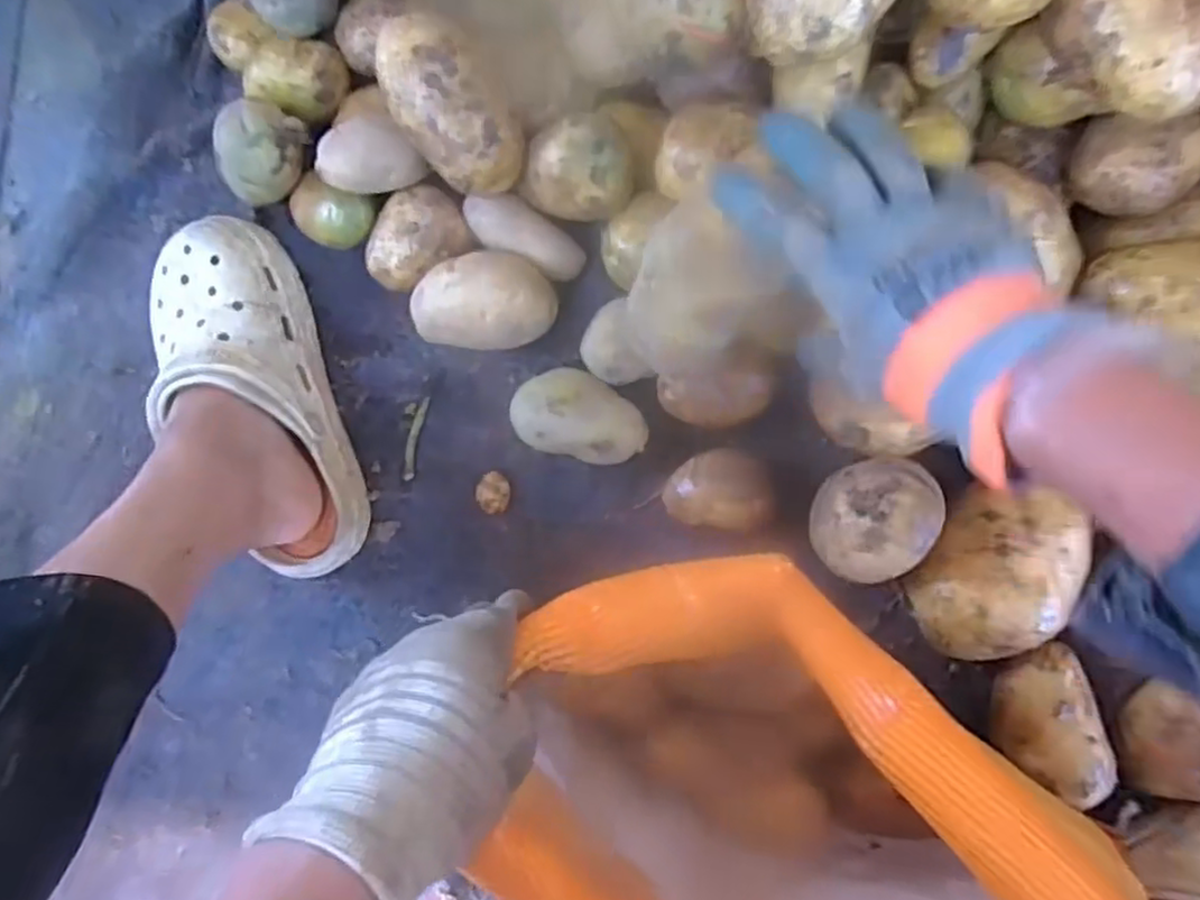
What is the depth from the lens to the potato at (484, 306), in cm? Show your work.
Opposite edges: (409, 300), (558, 300)
Real size across the line of sight ~ 10.4 cm
Apparent size = 558 - 409 = 149 px
Focal length ~ 760 px
Distance from the camera = focal length * real size / apparent size = 760 * 10.4 / 149 = 53.0 cm
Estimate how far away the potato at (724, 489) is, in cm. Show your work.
Opposite edges: (661, 493), (773, 493)
Real size across the line of sight ~ 7.7 cm
Apparent size = 773 - 661 = 112 px
Distance from the camera = focal length * real size / apparent size = 760 * 7.7 / 112 = 52.2 cm
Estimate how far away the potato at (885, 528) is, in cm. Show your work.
Opposite edges: (808, 520), (945, 520)
Real size across the line of sight ~ 8.3 cm
Apparent size = 945 - 808 = 137 px
Distance from the camera = focal length * real size / apparent size = 760 * 8.3 / 137 = 46.0 cm
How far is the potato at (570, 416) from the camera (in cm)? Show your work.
Opposite edges: (511, 399), (649, 435)
Real size across the line of sight ~ 9.9 cm
Apparent size = sqrt((649 - 511)**2 + (435 - 399)**2) = 143 px
Distance from the camera = focal length * real size / apparent size = 760 * 9.9 / 143 = 52.6 cm
